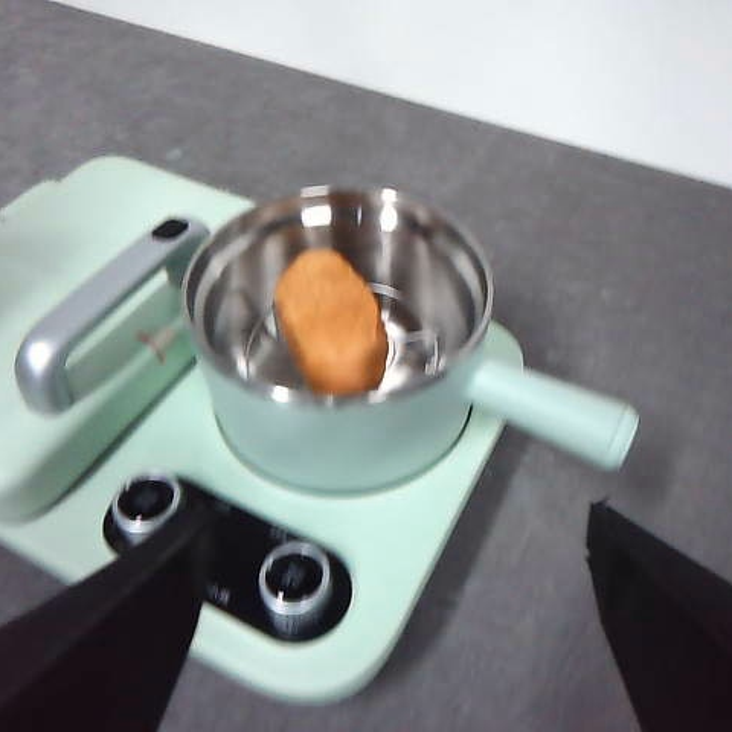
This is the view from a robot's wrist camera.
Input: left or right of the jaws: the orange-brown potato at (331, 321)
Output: left
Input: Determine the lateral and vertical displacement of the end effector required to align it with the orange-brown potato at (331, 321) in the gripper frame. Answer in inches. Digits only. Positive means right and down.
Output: -1.3, 1.2
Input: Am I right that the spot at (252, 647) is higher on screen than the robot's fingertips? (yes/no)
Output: no
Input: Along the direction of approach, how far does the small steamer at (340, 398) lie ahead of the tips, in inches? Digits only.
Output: 6.9
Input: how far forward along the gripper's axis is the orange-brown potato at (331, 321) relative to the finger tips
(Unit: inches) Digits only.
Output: 8.6
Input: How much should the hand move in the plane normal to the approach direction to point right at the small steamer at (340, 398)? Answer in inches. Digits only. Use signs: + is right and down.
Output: -1.0, 2.1
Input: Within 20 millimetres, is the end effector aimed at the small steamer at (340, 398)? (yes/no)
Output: no
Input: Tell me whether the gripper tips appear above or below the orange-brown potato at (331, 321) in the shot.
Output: below
